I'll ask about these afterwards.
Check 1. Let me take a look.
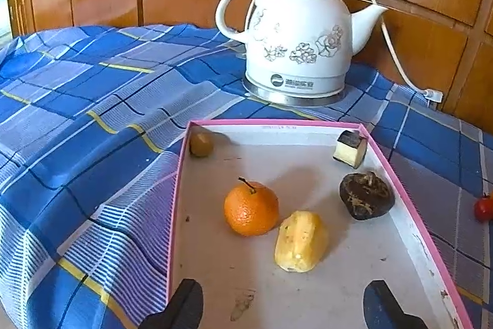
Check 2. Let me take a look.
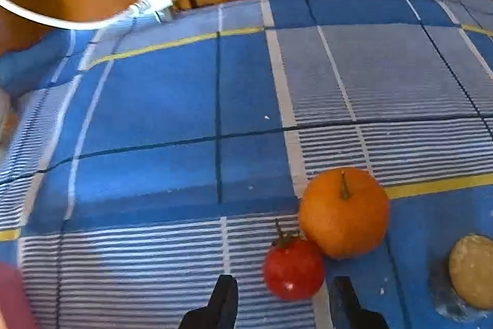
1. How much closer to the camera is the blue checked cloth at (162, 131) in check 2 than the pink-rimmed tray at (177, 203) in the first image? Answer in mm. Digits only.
54
